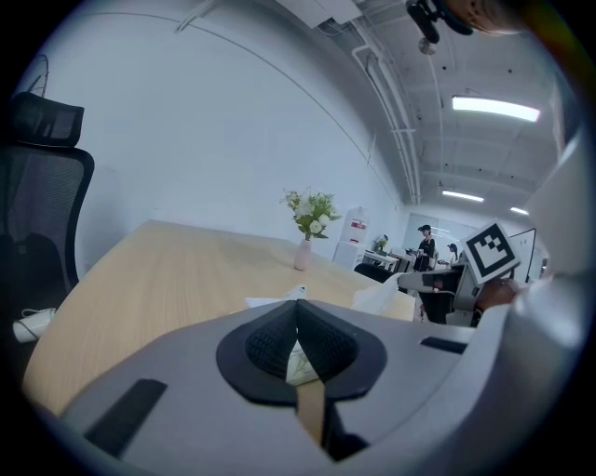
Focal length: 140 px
From where the picture was taken, the point at (x=312, y=179) is about 124.1 centimeters away.
The Euclidean distance from the point at (x=318, y=144) to the point at (x=247, y=211) measures 92.5 centimeters.
From the lens, the point at (x=290, y=153) is about 102.4 centimeters away.
The distance between the lens and the point at (x=318, y=144) is 118.9 centimeters.
The point at (x=247, y=211) is at a depth of 92.7 centimeters.
The point at (x=308, y=297) appears at a camera distance of 35.4 centimeters.
The distance from the camera to the point at (x=245, y=231) comes out to 95.2 centimeters.
The camera sees the point at (x=314, y=231) at a depth of 44.5 centimeters.
